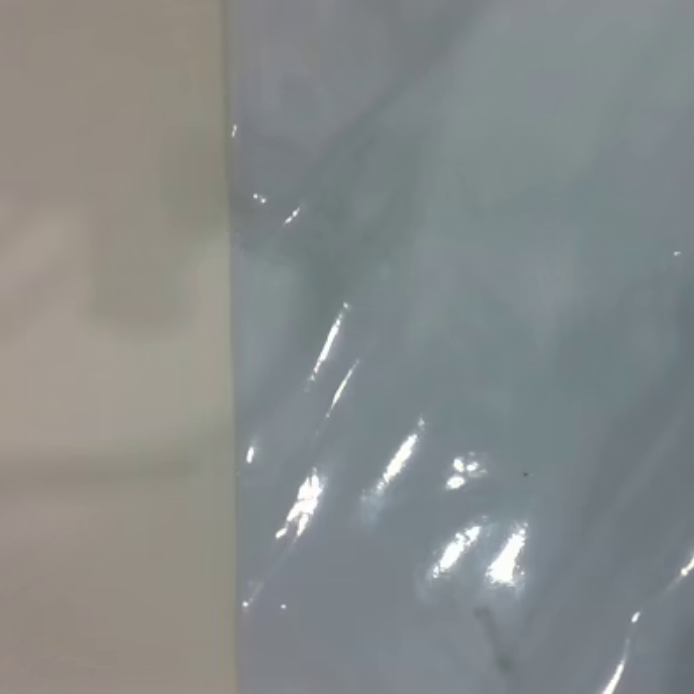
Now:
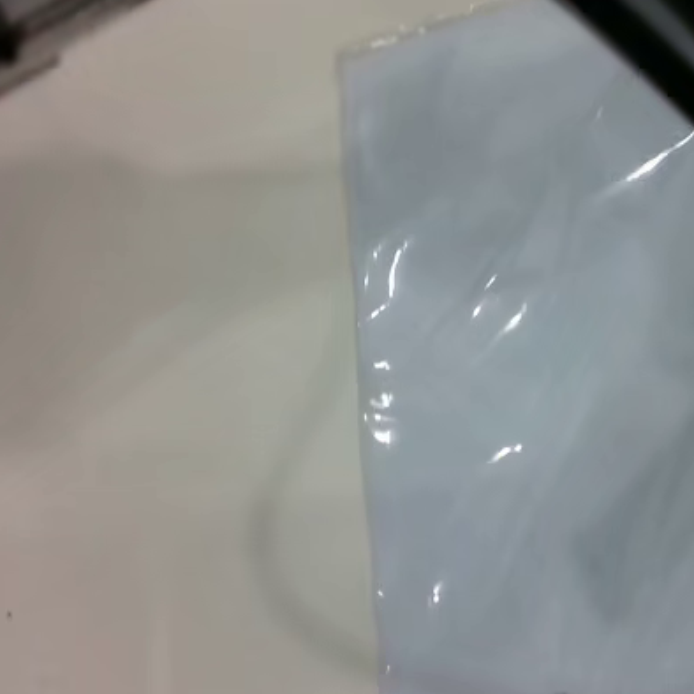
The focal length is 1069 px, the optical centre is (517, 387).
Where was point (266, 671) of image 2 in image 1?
out of view
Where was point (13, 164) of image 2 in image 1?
out of view
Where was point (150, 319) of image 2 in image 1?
out of view
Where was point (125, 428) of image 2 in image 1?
out of view
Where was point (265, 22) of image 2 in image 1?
out of view
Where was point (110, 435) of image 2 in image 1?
out of view
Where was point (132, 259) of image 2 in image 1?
out of view
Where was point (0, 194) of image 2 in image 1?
out of view
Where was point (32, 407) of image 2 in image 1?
out of view
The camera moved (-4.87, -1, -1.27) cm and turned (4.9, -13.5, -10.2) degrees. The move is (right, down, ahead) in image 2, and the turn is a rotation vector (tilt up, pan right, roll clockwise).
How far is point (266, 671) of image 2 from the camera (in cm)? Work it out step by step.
In image 1: out of view, so can't triangulate
Depth by eye ≈ 29.1 cm
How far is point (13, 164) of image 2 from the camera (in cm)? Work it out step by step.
In image 1: out of view, so can't triangulate
Depth by eye ≈ 40.6 cm
